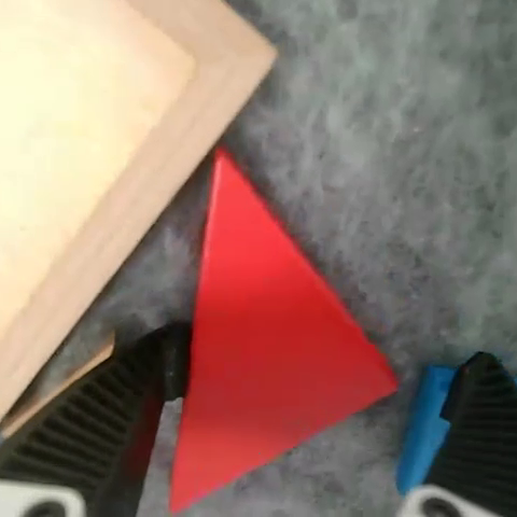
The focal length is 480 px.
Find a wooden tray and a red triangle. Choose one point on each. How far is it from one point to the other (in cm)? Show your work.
Wooden tray: pixel (137, 210), depth: about 9.4 cm
Red triangle: pixel (277, 312), depth: about 10.4 cm
Difference across the image: about 3.5 cm
Depth difference = 10.4 - 9.4 = 1.0 cm
Straight-line distance = sqrt(difference across the image^2 + depth difference^2) = sqrt(3.5^2 + 1.0^2) = 3.6 cm
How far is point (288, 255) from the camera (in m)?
0.10
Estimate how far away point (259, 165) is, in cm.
9.9
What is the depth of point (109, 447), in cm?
8.5
